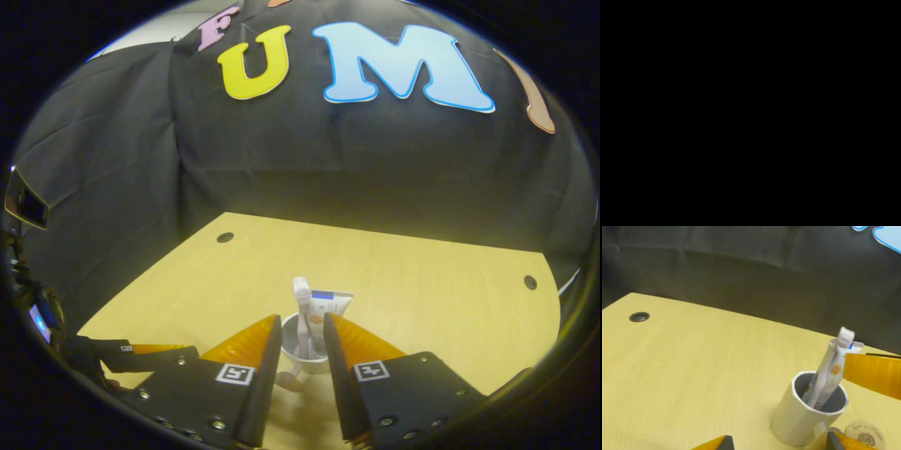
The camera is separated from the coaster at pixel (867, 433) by 27.6 centimeters.
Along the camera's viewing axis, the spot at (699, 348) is 41.8 centimeters out.
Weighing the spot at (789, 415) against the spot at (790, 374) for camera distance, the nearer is the spot at (789, 415).
